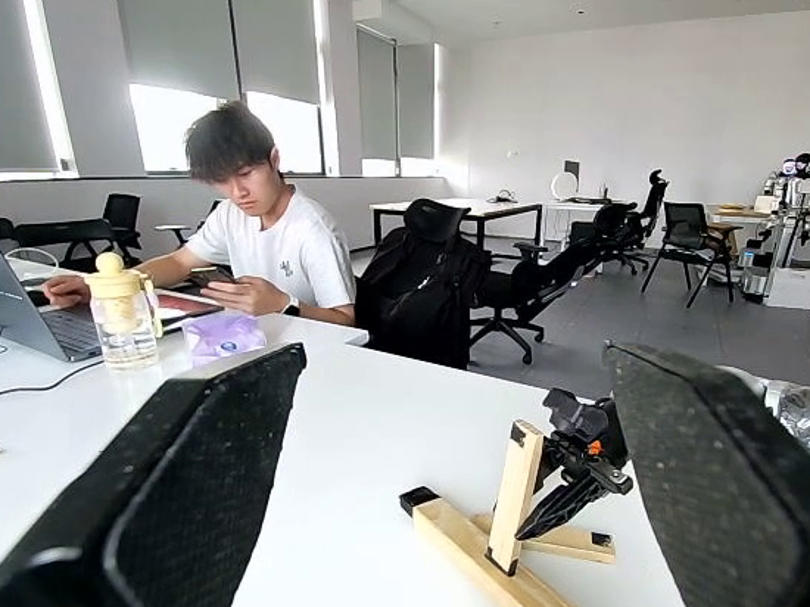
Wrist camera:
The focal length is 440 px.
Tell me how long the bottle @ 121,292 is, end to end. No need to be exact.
18cm, roughly.
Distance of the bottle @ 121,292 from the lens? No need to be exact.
I'd estimate 69cm.
